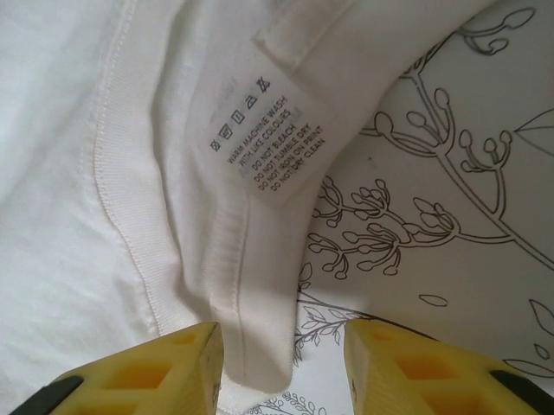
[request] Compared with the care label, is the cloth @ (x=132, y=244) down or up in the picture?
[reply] Down
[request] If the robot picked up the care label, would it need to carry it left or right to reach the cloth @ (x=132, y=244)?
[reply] Left
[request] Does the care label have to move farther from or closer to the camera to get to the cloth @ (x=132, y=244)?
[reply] Farther
